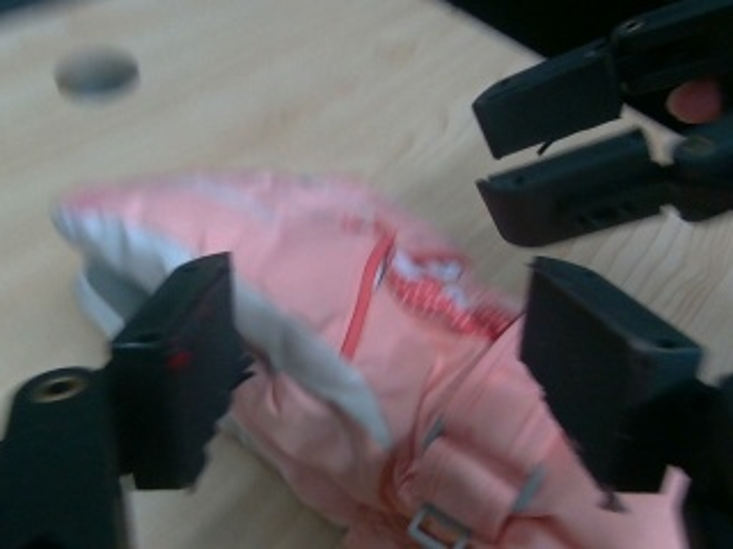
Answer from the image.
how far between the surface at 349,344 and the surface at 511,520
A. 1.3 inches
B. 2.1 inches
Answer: B. 2.1 inches
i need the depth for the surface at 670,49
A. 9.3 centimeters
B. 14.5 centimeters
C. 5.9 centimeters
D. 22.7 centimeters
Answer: B. 14.5 centimeters
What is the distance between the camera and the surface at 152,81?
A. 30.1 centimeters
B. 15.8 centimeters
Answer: A. 30.1 centimeters
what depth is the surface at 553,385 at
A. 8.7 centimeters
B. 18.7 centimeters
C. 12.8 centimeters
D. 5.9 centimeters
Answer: A. 8.7 centimeters
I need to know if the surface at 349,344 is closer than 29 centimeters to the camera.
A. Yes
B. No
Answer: A. Yes
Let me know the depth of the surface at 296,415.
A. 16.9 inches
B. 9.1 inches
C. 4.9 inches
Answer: C. 4.9 inches
